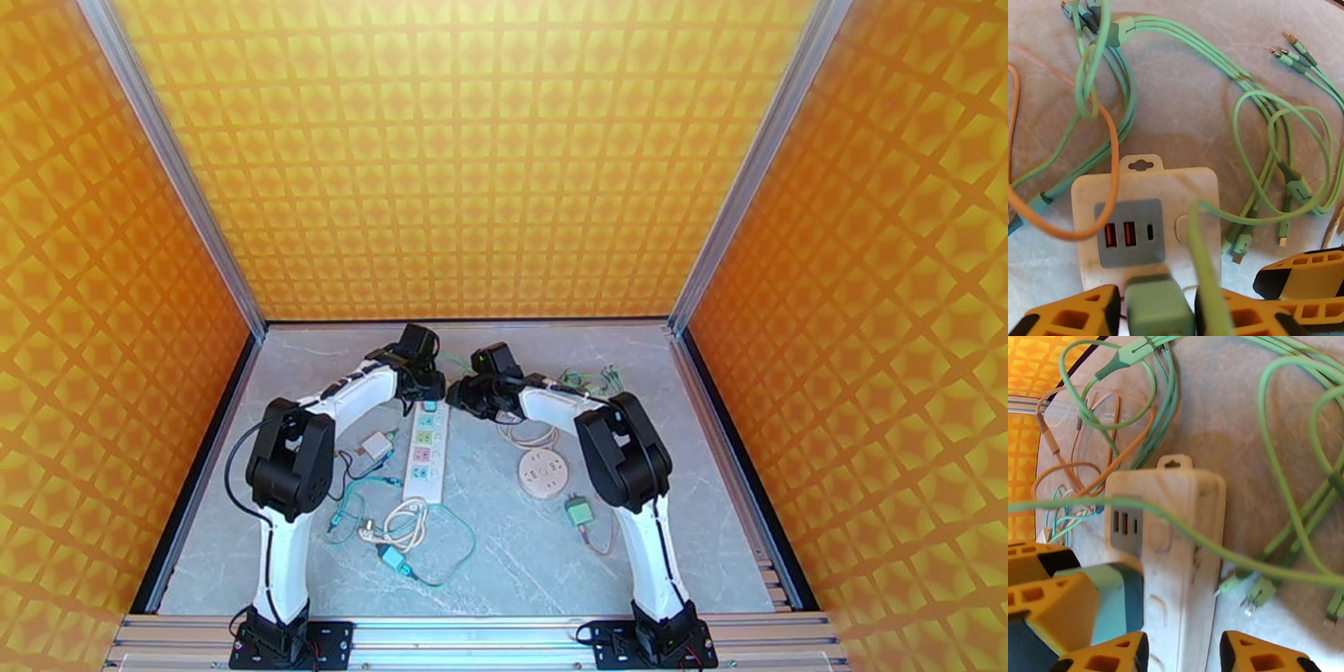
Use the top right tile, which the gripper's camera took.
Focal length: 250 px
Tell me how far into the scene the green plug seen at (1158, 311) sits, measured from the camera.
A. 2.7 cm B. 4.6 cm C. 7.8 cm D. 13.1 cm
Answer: C
